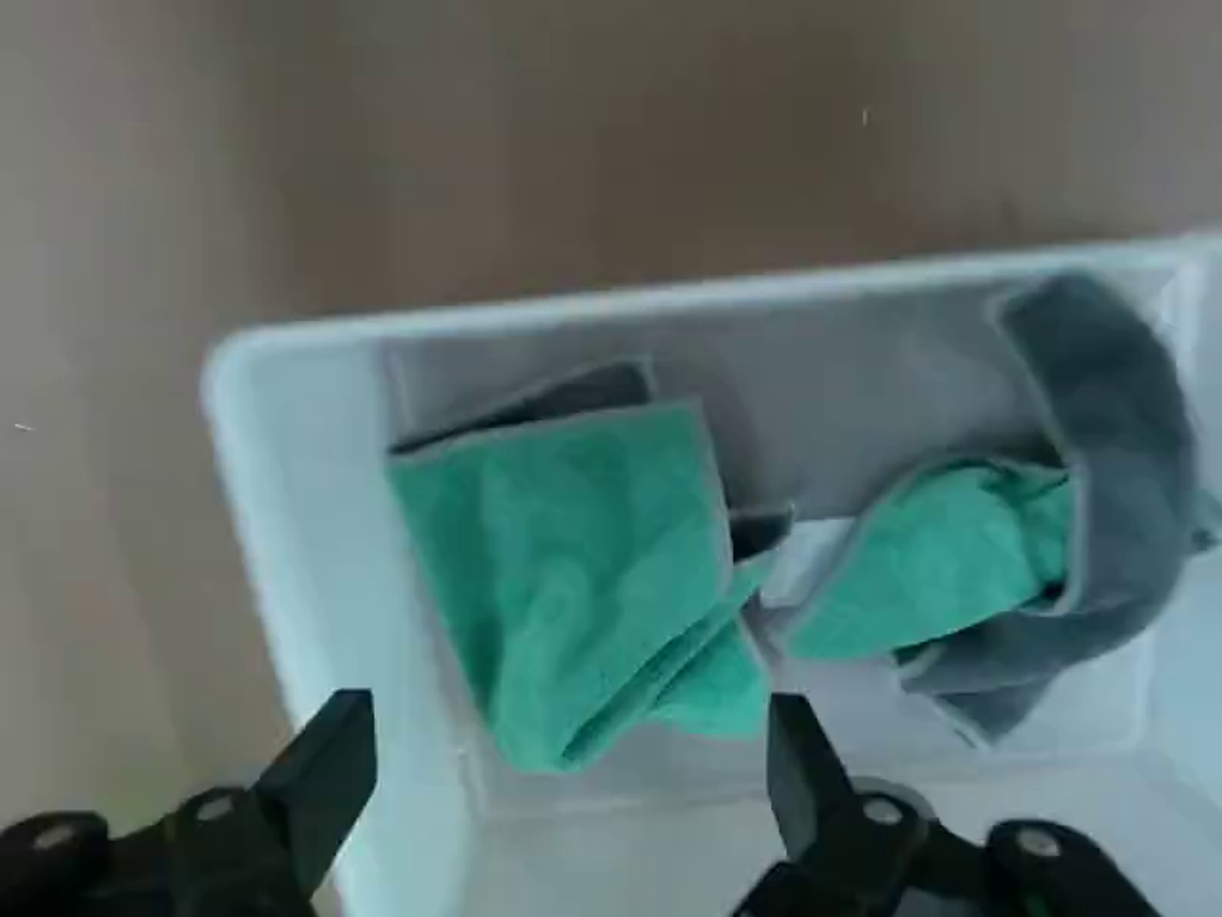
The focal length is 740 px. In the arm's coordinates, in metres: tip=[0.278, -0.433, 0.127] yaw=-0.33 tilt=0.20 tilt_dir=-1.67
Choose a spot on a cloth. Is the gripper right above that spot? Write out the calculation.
Cloth: at (575, 545)
Going straight down, the gripper lands at: (580, 528)
Gap right in the image ≈ -0.002 m
Gap up in the image ≈ -0.006 m
Image right, in the arm's axes = (cos(yaw), sin(yaw)) = (cos(-0.33), sin(-0.33)) = (0.946, -0.324)
Image up, in the arm's axes = (-sin(yaw), cos(yaw)) = (0.324, 0.946)
Move = gap right × image right + gap up × image up = -0.002 × (0.946, -0.324) + (-0.006) × (0.324, 0.946) = (-0.004, -0.005) m
New position = tip + move = (0.278, -0.433) + (-0.004, -0.005) = (0.274, -0.438) m
Distance to move = √((-0.004)² + (-0.005)²) = 0.006 m
Lined up (within 0.02 m)? 0.006 < 0.02, so yes
